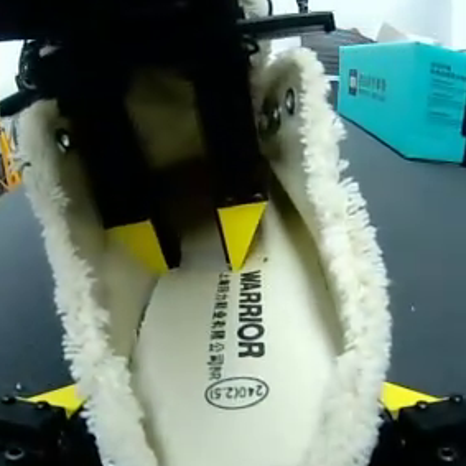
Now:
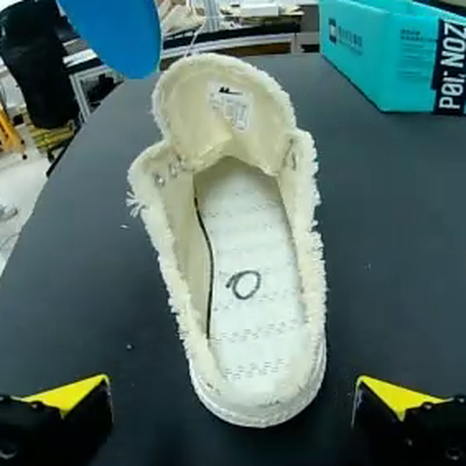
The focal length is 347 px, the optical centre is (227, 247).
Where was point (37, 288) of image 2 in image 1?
out of view
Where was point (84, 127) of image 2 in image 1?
hidden
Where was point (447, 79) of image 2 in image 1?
out of view
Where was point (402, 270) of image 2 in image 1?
[459, 322]
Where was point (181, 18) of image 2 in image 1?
hidden
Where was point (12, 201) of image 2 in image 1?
hidden
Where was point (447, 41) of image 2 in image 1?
out of view
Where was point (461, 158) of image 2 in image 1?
out of view
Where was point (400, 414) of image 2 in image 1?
on the gripper
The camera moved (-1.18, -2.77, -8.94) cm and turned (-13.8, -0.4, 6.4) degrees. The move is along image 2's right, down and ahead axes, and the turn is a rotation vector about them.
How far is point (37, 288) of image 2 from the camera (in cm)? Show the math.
Same point in image 1: out of view, so can't triangulate
Estimated depth ≈ 26.8 cm
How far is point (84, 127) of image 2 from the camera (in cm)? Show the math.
Same point in image 1: hidden, so can't triangulate
Estimated depth ≈ 50.8 cm
